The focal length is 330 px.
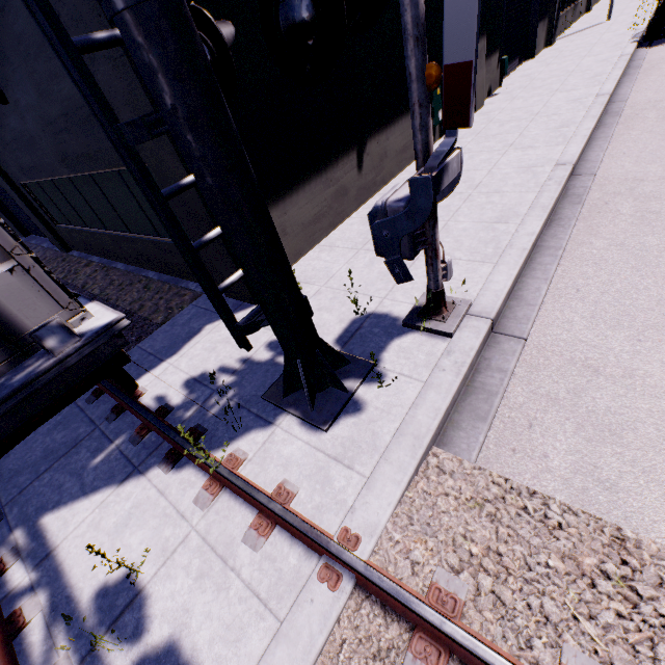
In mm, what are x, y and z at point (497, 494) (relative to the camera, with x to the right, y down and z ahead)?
(1429, 1402, 2885)

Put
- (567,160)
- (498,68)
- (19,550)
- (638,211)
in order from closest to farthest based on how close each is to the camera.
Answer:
(19,550) → (638,211) → (567,160) → (498,68)

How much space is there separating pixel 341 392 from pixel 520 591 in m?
2.28

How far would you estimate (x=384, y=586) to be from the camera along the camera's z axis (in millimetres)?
2361

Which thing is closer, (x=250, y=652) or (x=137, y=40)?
(x=137, y=40)

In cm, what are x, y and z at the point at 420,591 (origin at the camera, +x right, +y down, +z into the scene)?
(65, 191, 245)

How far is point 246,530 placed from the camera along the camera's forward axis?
306cm

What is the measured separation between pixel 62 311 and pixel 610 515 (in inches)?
220

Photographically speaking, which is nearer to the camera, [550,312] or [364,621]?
[364,621]

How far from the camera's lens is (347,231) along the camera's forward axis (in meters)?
7.25

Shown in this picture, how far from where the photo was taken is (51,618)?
9.71 ft

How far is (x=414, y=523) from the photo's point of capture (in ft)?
9.19

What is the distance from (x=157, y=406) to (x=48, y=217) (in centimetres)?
1116

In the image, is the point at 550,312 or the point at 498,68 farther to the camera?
the point at 498,68

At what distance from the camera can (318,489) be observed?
10.4 feet

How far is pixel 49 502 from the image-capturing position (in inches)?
155

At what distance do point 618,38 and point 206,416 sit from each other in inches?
860

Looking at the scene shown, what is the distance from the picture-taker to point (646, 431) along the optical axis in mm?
3047

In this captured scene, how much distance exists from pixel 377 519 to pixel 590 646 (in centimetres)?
148

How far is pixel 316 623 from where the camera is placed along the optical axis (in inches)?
95.5

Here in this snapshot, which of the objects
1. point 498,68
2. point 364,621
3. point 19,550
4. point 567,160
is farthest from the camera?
point 498,68

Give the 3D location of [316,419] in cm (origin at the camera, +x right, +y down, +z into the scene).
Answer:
(-18, 97, 373)

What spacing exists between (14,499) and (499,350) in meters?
6.25
